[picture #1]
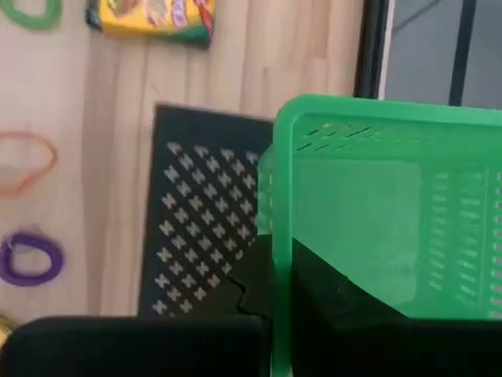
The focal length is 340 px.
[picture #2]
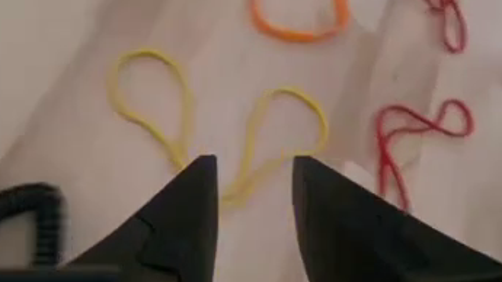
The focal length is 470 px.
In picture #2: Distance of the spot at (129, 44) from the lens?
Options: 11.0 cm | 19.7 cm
19.7 cm
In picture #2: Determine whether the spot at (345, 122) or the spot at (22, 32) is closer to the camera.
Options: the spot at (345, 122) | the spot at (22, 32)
the spot at (22, 32)
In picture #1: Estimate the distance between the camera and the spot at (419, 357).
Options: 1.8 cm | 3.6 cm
3.6 cm
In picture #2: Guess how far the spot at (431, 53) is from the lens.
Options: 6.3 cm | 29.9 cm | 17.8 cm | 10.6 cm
29.9 cm
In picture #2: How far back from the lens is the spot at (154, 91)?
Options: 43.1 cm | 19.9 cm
19.9 cm
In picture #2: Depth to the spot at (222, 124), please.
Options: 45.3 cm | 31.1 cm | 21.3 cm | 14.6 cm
21.3 cm
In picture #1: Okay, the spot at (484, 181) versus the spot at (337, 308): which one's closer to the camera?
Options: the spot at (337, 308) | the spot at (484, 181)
the spot at (337, 308)
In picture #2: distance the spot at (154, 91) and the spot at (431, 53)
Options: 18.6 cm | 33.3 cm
18.6 cm
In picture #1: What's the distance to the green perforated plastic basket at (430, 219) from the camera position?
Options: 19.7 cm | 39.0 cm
19.7 cm
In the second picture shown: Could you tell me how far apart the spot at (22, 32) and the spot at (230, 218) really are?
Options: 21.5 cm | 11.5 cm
11.5 cm
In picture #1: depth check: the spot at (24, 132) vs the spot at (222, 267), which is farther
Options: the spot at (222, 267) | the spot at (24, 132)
the spot at (24, 132)
